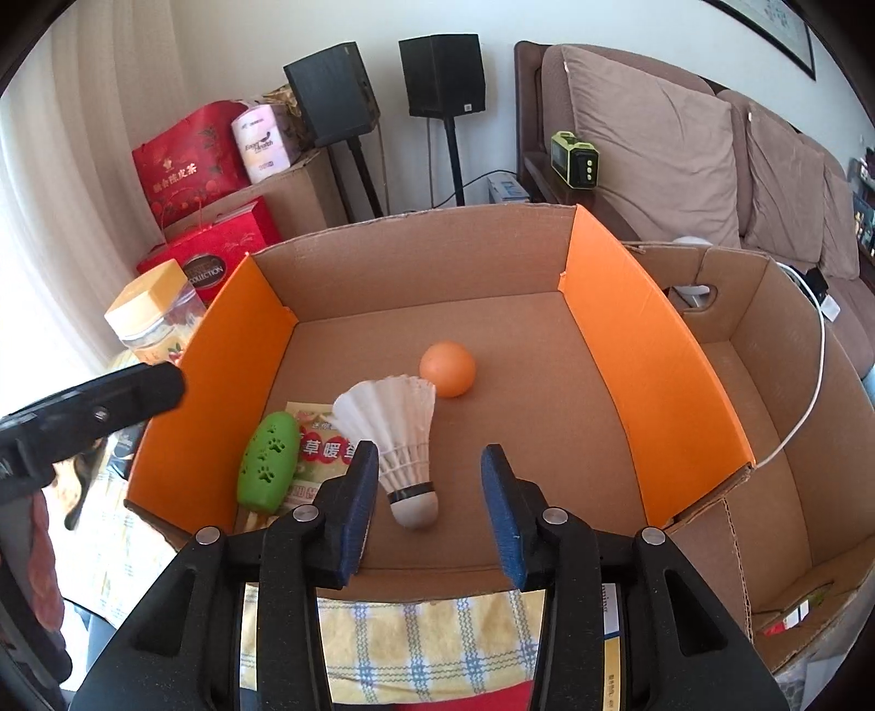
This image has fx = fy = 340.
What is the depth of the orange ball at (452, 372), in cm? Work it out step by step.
Real size ~ 4.0 cm
Edges: (431, 346), (468, 391)
Size in pixels = sqrt((468 - 431)**2 + (391 - 346)**2) = 58 px
Distance from the camera = focal length * real size / size in pixels = 340 * 4.0 / 58 = 23.4 cm
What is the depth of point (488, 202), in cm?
97.9
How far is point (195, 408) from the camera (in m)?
0.185
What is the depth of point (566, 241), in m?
0.268
